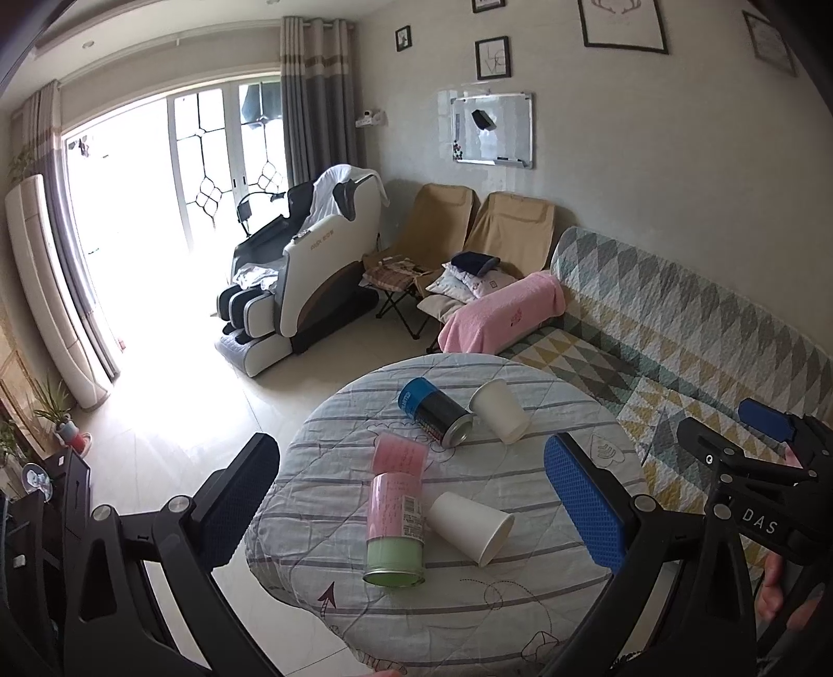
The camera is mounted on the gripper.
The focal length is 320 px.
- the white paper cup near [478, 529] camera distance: 297 millimetres
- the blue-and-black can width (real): 61 millimetres
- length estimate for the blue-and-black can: 125 millimetres
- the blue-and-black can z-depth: 466 millimetres
